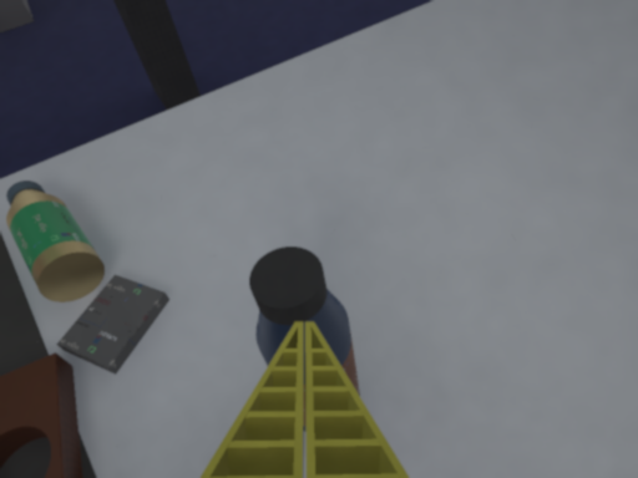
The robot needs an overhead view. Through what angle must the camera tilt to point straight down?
Approx. 40°.
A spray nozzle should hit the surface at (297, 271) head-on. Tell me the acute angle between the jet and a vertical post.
Approx. 0°.
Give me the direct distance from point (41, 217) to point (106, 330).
Approx. 112 millimetres.
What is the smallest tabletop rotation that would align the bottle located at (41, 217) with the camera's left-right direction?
Approx. 50°.
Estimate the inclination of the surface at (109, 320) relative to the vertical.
Approx. 90°.
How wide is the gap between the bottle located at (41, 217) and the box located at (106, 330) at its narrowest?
Approx. 10 millimetres.
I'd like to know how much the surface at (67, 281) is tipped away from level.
Approx. 90°.
